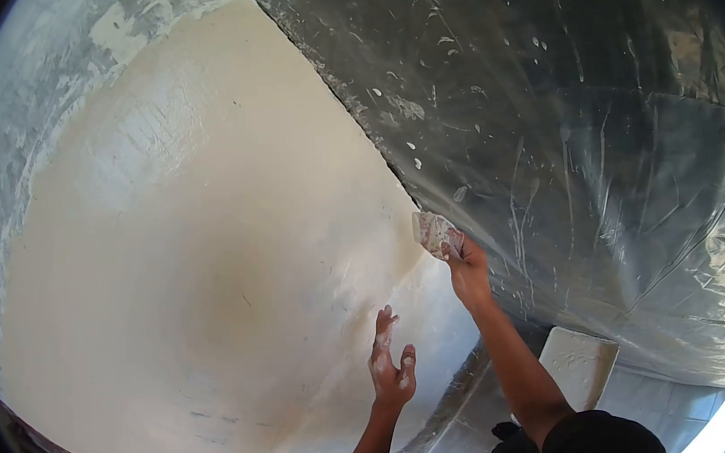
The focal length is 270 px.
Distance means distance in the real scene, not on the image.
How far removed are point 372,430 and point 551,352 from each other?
707 mm

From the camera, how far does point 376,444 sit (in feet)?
1.10

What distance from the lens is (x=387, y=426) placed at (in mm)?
347

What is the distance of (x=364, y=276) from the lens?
0.50 metres

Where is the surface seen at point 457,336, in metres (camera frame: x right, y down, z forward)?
(0.313, 0.364, 0.811)

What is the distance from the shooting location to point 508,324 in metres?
0.34

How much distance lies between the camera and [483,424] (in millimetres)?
1015

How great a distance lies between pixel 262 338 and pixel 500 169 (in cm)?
44.6

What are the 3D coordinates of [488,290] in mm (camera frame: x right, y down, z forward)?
(187, 96, 369)

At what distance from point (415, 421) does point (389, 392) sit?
67.0 cm

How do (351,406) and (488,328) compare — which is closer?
(488,328)

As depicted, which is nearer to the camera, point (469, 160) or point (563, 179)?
point (563, 179)

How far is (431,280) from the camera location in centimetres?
64.0

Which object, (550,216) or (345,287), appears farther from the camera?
(345,287)

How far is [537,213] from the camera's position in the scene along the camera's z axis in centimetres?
36.1

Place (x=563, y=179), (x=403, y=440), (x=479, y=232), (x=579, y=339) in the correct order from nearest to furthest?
(x=563, y=179), (x=479, y=232), (x=579, y=339), (x=403, y=440)

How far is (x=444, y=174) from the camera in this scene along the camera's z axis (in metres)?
0.42

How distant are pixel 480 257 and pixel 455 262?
0.04 metres

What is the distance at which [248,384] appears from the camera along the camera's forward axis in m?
0.39

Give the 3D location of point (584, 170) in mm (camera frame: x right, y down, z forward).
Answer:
(256, -65, 232)

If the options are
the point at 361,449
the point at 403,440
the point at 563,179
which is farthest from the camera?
the point at 403,440

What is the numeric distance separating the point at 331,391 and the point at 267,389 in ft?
0.49

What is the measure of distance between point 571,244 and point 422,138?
308mm
